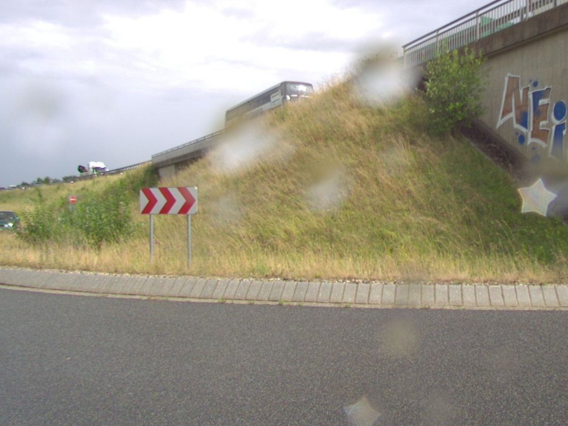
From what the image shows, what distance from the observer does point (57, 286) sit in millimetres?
9286

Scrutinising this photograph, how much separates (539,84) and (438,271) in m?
8.93

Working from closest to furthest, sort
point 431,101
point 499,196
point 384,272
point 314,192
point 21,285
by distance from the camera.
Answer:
1. point 384,272
2. point 21,285
3. point 499,196
4. point 314,192
5. point 431,101

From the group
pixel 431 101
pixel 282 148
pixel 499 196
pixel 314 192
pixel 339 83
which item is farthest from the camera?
pixel 339 83

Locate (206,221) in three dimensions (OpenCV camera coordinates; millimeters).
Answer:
(-1993, 205, 14269)

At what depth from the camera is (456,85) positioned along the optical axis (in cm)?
1426

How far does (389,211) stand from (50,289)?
692 centimetres

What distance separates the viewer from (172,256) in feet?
40.8

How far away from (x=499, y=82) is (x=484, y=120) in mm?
1273

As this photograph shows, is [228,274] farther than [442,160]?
No

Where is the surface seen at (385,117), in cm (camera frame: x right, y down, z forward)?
(312, -287, 1580)

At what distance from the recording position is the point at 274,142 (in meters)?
18.5

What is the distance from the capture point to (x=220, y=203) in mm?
15063

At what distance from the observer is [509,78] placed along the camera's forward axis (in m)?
15.1

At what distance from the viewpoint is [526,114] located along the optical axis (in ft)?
47.7

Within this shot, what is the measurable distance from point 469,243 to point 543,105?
595 centimetres

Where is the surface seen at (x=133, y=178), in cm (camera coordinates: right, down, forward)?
(-1654, -377, 6182)

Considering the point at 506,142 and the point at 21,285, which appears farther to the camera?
the point at 506,142

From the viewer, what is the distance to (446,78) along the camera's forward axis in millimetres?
14311

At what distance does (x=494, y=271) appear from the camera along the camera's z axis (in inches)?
341

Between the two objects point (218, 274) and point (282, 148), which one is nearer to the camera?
point (218, 274)

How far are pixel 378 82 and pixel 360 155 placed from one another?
4416 mm

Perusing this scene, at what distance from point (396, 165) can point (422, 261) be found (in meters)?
5.55
